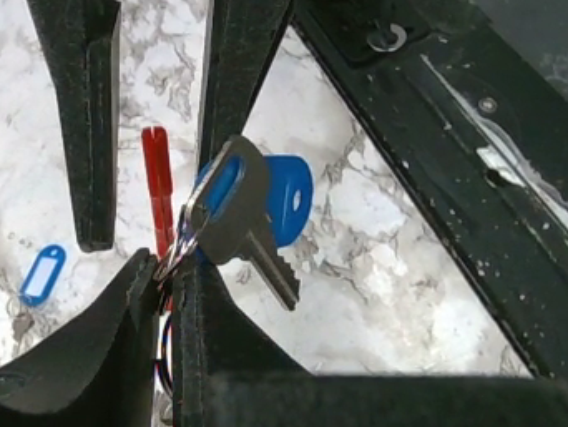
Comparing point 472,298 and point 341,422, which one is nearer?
point 341,422

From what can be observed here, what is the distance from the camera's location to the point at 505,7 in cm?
52.8

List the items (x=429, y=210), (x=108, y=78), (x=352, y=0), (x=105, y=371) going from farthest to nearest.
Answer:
(x=352, y=0) > (x=429, y=210) > (x=108, y=78) > (x=105, y=371)

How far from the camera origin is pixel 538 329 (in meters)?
0.39

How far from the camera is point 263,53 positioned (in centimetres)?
12.7

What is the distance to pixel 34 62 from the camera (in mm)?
575

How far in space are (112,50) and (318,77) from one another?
0.41m

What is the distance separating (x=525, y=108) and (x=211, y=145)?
389 millimetres

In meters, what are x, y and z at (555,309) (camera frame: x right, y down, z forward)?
(0.155, 0.055, 0.399)

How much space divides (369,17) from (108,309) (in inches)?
18.72

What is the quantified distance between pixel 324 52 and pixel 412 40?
2.69 inches

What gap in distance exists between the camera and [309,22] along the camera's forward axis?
1.789 ft

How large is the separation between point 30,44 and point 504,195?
436 mm

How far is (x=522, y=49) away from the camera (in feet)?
1.65

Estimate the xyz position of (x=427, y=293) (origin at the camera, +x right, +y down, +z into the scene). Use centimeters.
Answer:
(8.6, 4.8, 41.2)

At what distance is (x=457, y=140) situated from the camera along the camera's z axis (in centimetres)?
47.0

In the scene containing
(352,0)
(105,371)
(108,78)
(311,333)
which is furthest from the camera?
(352,0)

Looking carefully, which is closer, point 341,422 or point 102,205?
point 341,422

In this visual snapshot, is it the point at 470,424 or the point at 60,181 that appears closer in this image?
the point at 470,424

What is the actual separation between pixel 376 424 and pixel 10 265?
0.47 meters

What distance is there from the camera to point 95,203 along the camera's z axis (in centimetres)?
13.7

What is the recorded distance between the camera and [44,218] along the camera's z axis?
0.48m

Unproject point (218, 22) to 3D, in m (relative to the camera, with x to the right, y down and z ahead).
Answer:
(-0.013, -0.037, 0.123)
